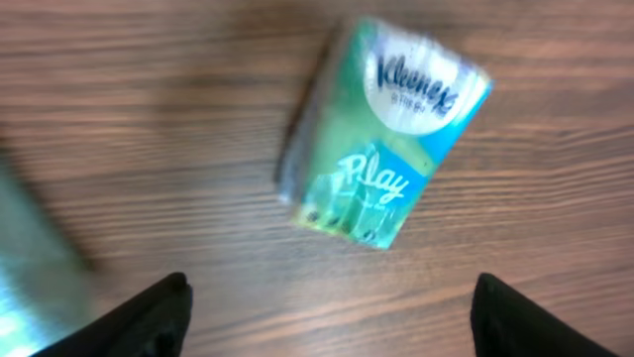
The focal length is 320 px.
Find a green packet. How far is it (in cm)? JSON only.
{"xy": [397, 98], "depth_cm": 9.8}
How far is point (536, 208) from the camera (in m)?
0.16
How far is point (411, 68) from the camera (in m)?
0.10
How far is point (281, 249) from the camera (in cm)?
16.0
